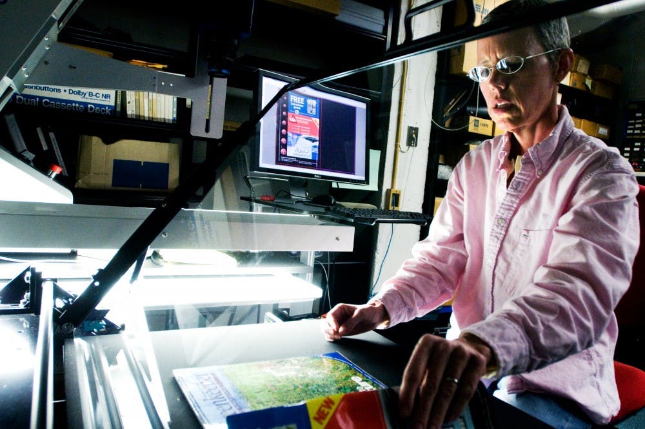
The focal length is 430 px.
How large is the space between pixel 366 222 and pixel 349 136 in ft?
1.70

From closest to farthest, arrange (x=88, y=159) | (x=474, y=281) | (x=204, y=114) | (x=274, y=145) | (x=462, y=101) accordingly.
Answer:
(x=204, y=114)
(x=474, y=281)
(x=274, y=145)
(x=88, y=159)
(x=462, y=101)

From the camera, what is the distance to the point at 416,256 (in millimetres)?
1078

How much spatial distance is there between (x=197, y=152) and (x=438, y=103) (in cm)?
166

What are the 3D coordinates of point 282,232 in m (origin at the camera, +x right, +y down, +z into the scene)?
(-0.08, 0.03, 0.83)

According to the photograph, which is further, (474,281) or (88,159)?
(88,159)

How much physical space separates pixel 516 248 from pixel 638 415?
6.50 feet

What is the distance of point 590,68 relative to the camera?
120 inches

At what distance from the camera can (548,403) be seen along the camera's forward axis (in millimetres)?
830

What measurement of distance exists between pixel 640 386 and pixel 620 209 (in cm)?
56

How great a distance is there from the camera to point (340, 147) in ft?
4.62

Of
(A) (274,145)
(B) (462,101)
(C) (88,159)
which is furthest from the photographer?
(B) (462,101)

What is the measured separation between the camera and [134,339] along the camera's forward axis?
57 cm

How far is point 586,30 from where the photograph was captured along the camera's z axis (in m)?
0.96

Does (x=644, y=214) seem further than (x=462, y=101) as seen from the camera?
No

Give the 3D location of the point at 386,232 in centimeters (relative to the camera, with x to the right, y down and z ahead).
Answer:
(42, 12, 281)

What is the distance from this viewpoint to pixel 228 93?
2.50m

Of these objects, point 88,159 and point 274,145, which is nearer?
point 274,145

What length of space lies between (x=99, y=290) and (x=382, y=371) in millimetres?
376

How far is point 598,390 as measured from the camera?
842 millimetres

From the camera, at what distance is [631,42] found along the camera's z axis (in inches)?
113

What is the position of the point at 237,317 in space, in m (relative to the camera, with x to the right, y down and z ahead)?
(-0.26, 0.32, 1.32)

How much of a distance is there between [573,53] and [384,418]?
0.95 meters
